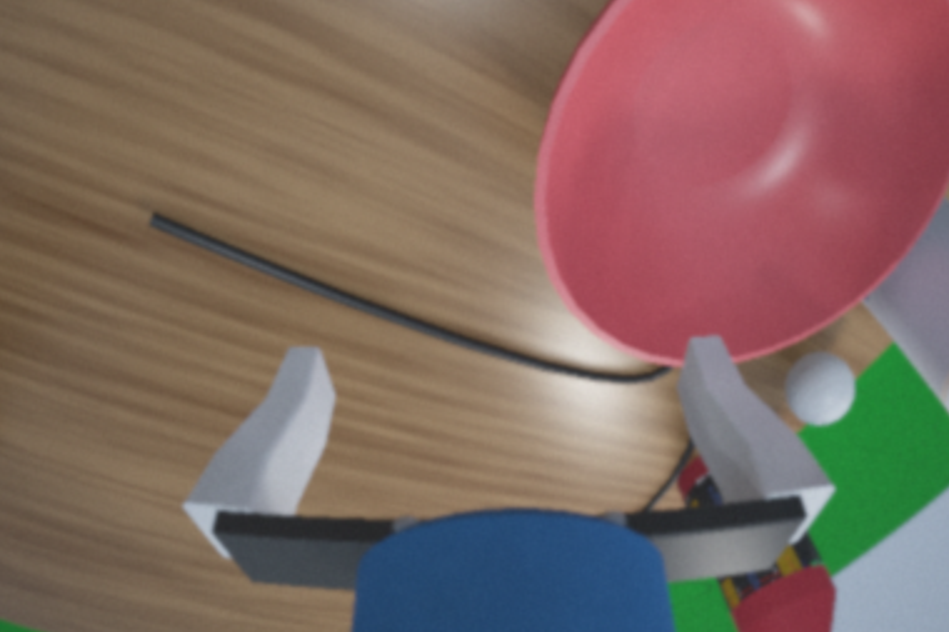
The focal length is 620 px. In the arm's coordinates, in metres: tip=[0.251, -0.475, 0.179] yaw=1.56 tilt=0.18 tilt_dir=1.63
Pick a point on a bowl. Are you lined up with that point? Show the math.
Bowl: at (752, 133)
Spot straight below the gripper: (453, 174)
Gap right in the image ≈ 0.121 m
Gap up in the image ≈ 0.009 m
Image right, in the arm's axes = (cos(yaw), sin(yaw)) = (cos(1.56), sin(1.56)) = (0.011, 1.000)
Image up, in the arm's axes = (-sin(yaw), cos(yaw)) = (-1.000, 0.011)
Move = gap right * image right + gap up * image up = 0.121 * (0.011, 1.000) + 0.009 * (-1.000, 0.011) = (-0.008, 0.121) m
Goal = tip + move = (0.251, -0.475) + (-0.008, 0.121) = (0.243, -0.354) m
Distance to move = sqrt((-0.008)^2 + 0.121^2) = 0.121 m
Lined up (within 0.02 m)? 0.121 >= 0.02, so no
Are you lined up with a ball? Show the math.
Ball: at (820, 388)
Spot straight below the gripper: (453, 174)
Gap right in the image ≈ 0.189 m
Gap up in the image ≈ -0.135 m
Image right, in the arm's axes = (cos(yaw), sin(yaw)) = (cos(1.56), sin(1.56)) = (0.011, 1.000)
Image up, in the arm's axes = (-sin(yaw), cos(yaw)) = (-1.000, 0.011)
Move = gap right * image right + gap up * image up = 0.189 * (0.011, 1.000) + (-0.135) * (-1.000, 0.011) = (0.137, 0.188) m
Goal = tip + move = (0.251, -0.475) + (0.137, 0.188) = (0.388, -0.287) m
Distance to move = sqrt(0.137^2 + 0.188^2) = 0.233 m
Lined up (within 0.02 m)? 0.233 >= 0.02, so no
